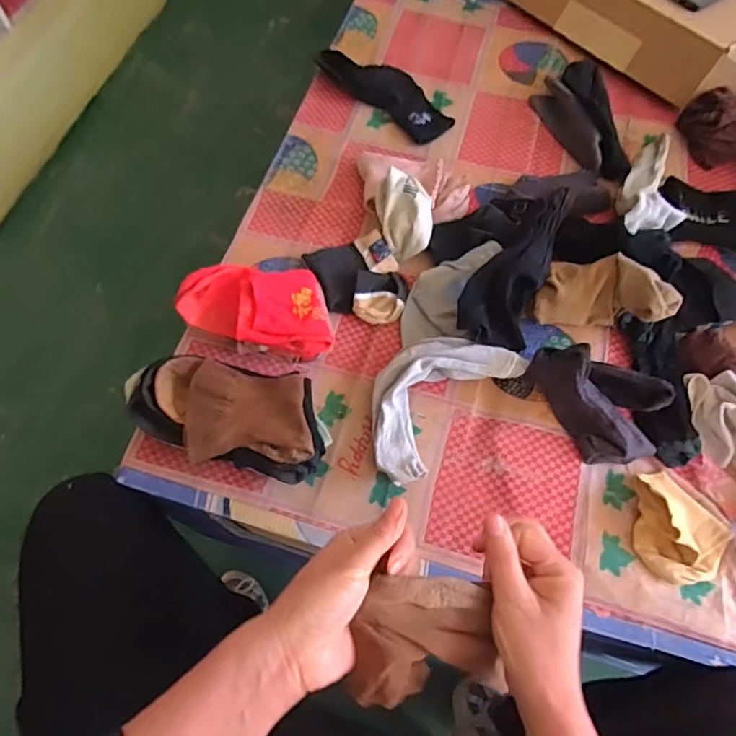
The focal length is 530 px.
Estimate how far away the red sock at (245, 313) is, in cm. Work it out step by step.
Endpoints: (176, 292), (334, 336)
True size ≈ 19.2 cm
Apparent size = √((334 − 176)² + (336 − 292)²) = 164 px
Depth = focal length × true size ÷ apparent size = 530 × 19.2 ÷ 164 = 62.0 cm
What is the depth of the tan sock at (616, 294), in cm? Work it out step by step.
Endpoints: (532, 309), (680, 294)
True size ≈ 17.4 cm
Apparent size = √((680 − 532)² + (309 − 294)²) = 149 px
Depth = focal length × true size ÷ apparent size = 530 × 17.4 ÷ 149 = 61.9 cm
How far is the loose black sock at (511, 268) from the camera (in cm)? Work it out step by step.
Endpoints: (559, 189), (506, 349)
True size ≈ 20.5 cm
Apparent size = √((559 − 506)² + (349 − 189)²) = 169 px
Depth = focal length × true size ÷ apparent size = 530 × 20.5 ÷ 169 = 64.3 cm
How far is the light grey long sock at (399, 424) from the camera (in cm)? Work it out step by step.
Endpoints: (500, 348), (380, 472)
True size ≈ 19.1 cm
Apparent size = √((500 − 380)² + (472 − 348)²) = 173 px
Depth = focal length × true size ÷ apparent size = 530 × 19.1 ÷ 173 = 58.5 cm
